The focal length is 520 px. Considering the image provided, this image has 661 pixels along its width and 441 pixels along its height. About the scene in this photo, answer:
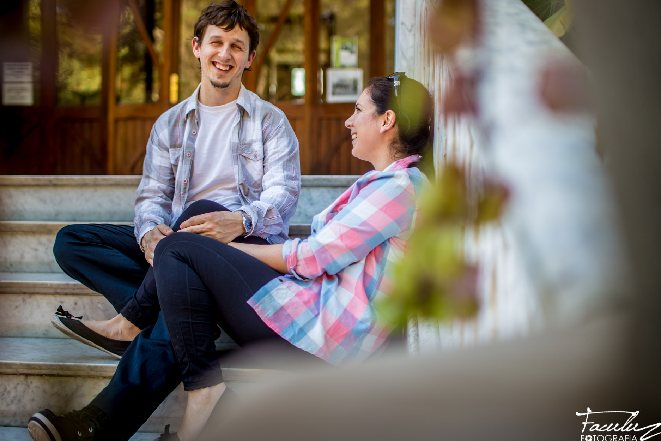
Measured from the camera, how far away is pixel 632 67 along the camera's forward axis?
347 millimetres

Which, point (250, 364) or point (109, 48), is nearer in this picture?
point (109, 48)

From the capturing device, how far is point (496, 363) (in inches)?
14.1

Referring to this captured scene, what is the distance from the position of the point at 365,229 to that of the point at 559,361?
1.07m

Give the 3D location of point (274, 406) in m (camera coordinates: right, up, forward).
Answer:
(-0.04, -0.13, 0.37)

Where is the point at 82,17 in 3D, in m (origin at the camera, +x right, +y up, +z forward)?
(-0.42, 0.34, 0.87)

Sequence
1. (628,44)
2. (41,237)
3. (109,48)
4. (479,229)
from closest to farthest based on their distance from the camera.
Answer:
(628,44) → (479,229) → (109,48) → (41,237)

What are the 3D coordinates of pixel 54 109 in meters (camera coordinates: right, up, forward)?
(-2.52, 1.01, 4.71)

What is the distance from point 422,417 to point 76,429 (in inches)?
51.5

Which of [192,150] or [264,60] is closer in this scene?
[192,150]

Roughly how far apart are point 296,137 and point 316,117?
2486mm

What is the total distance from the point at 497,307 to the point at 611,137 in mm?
411

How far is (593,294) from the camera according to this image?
37 centimetres

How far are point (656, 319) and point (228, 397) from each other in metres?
1.33

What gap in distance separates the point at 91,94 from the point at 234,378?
395 cm

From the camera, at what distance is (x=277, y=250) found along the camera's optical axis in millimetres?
1523

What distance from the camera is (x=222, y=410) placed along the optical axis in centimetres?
148

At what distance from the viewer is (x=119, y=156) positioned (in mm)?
4712

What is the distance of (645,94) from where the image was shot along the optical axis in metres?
0.35

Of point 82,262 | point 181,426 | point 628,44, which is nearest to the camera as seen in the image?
point 628,44

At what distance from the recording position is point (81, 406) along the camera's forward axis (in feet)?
5.55

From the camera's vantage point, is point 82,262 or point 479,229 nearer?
point 479,229

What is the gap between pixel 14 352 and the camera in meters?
1.79
